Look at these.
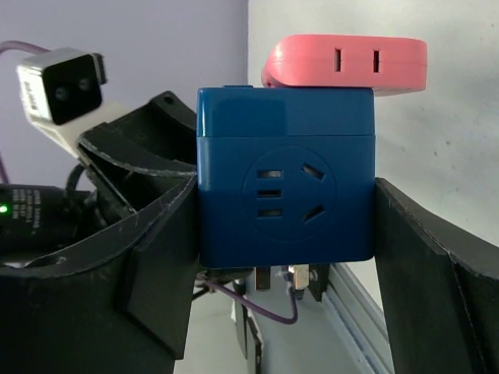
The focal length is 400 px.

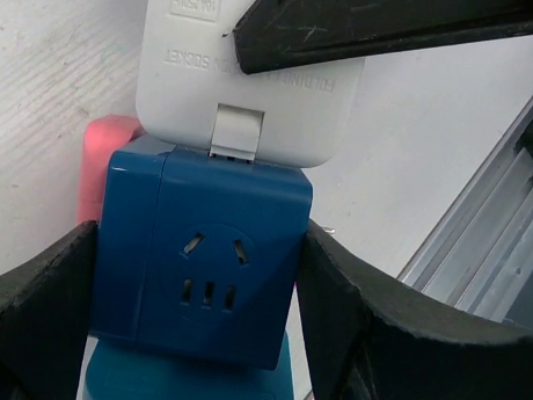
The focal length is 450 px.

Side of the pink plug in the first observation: right.
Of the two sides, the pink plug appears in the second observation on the left.
